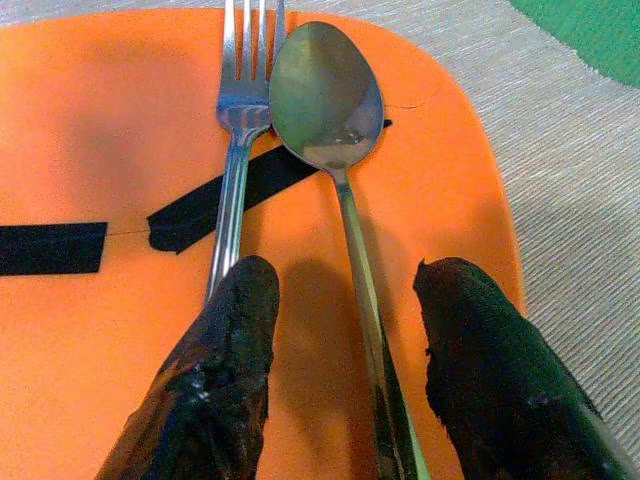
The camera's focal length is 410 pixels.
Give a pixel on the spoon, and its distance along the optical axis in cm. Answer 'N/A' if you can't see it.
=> (330, 101), 14.3 cm
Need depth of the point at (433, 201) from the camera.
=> 13.9 cm
